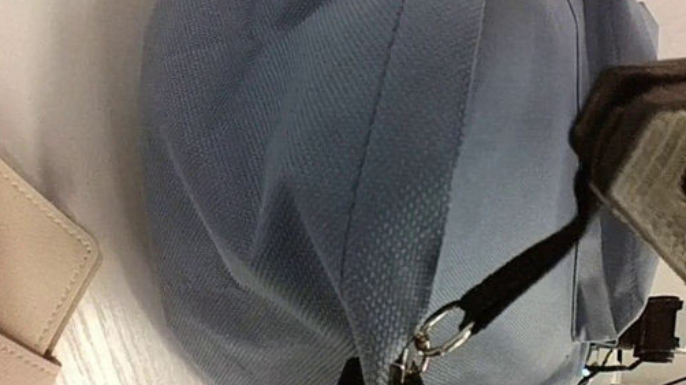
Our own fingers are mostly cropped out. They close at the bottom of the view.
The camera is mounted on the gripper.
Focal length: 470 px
- In this image, is the beige wallet less than 8 cm from the tips of the fingers? Return a boolean.
- False
- How far away from the fingertips is the fabric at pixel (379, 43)?
- 7.0 cm
